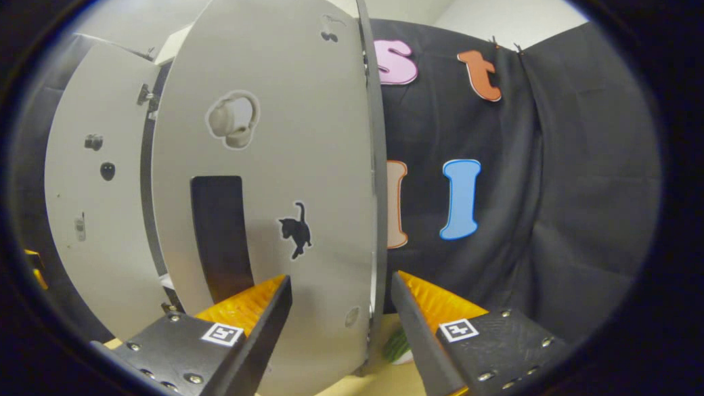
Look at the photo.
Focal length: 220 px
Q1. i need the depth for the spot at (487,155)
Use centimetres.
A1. 66

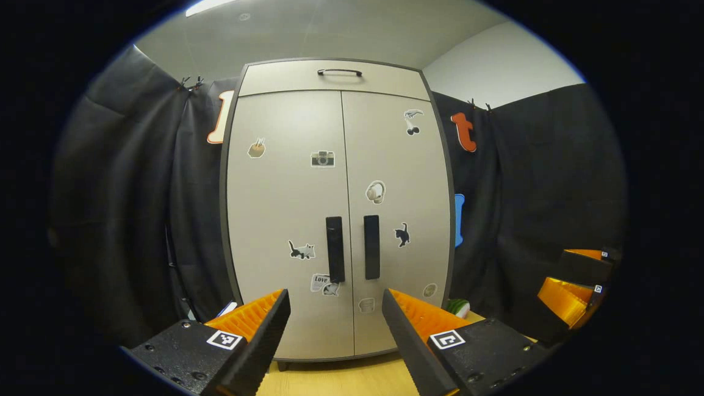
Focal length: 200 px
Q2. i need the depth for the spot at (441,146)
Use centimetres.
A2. 43

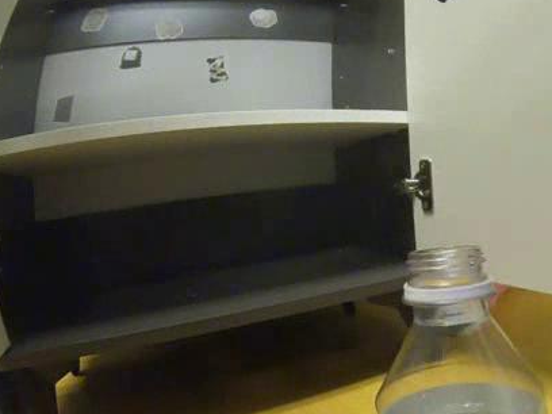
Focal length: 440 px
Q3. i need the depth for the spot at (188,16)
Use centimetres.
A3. 65

